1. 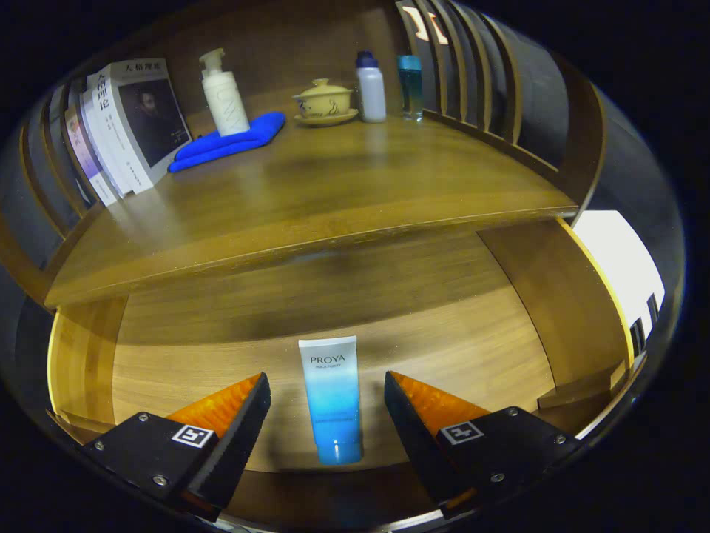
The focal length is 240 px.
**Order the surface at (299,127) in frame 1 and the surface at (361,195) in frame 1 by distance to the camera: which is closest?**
The surface at (361,195) in frame 1, it seems.

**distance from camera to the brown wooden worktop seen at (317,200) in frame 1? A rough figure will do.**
About 14 centimeters.

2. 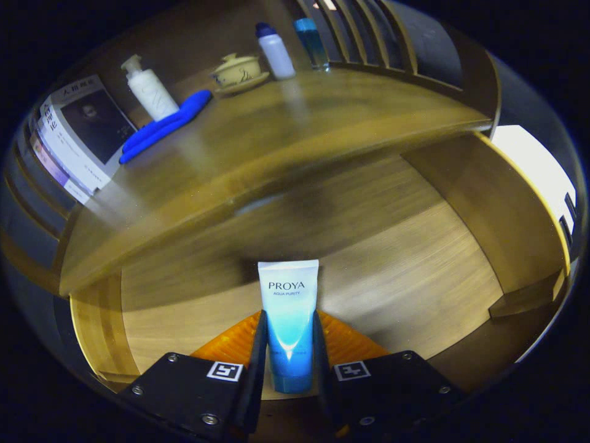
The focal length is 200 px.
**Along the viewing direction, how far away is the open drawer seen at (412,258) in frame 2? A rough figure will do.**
It's roughly 16 centimeters from the lens.

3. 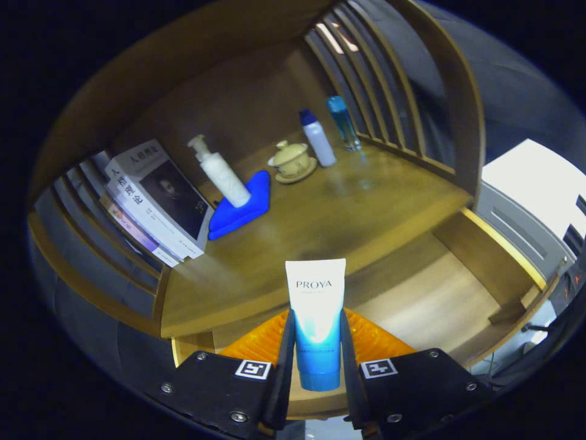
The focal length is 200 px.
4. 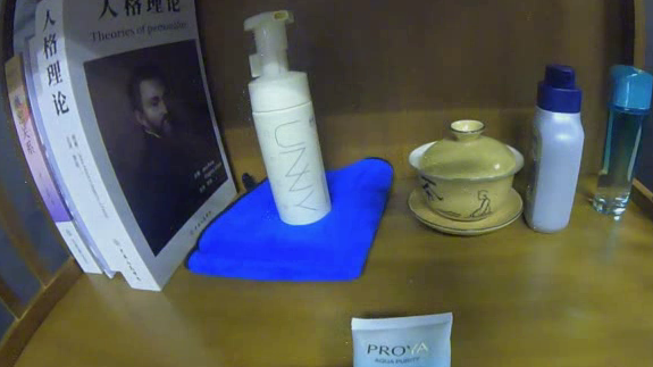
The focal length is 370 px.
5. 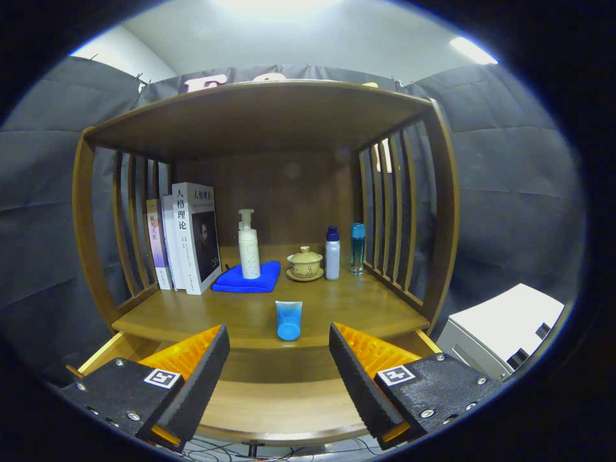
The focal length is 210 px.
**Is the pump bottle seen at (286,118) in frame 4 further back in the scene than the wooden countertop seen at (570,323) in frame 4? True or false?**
True

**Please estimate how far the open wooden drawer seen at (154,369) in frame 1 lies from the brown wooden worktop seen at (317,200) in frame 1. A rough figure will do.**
I get 26 centimeters.

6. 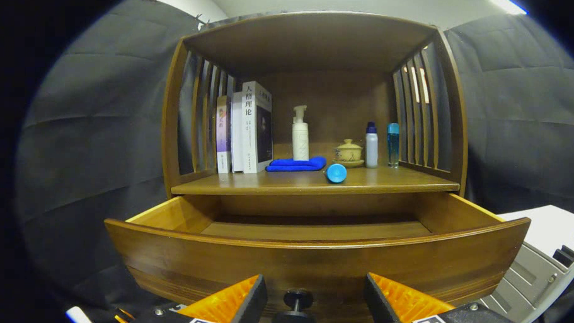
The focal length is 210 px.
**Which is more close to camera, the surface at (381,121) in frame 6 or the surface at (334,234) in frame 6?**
It's the surface at (334,234) in frame 6.

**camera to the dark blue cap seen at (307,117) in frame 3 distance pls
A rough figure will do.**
Estimated at 30 centimeters.

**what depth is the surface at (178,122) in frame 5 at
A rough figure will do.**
Around 24 centimeters.

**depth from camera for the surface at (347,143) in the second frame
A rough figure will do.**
That's 10 centimeters.

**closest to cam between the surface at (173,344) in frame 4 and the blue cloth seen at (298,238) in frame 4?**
The surface at (173,344) in frame 4 is nearer.

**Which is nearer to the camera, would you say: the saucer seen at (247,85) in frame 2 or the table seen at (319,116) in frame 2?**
The table, by the look of it.

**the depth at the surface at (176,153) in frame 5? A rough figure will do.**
40 centimeters, roughly.

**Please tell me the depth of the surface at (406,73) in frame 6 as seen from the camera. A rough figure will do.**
Its depth is about 46 centimeters.

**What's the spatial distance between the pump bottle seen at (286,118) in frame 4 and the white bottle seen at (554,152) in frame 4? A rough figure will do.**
Somewhere around 18 centimeters.

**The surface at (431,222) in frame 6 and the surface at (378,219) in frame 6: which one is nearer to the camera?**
The closer one is the surface at (431,222) in frame 6.

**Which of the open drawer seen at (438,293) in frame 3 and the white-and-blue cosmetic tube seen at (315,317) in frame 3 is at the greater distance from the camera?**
The open drawer, it's more distant.

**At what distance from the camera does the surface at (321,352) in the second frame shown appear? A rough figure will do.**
Approximately 8 centimeters.

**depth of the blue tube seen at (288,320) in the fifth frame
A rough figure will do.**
Somewhere near 26 centimeters.

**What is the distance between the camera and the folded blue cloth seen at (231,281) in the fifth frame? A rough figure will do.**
It's 42 centimeters away.

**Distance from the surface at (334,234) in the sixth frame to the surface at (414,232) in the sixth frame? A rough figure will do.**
17 centimeters

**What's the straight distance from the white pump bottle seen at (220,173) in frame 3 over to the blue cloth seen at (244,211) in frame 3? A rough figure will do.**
Roughly 10 centimeters.

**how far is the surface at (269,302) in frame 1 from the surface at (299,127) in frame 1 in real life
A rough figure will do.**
About 27 centimeters, straight-line.

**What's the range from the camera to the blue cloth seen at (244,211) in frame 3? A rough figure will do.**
Its depth is about 35 centimeters.

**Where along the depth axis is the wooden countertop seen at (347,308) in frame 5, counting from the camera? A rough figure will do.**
The camera is 35 centimeters from the wooden countertop seen at (347,308) in frame 5.

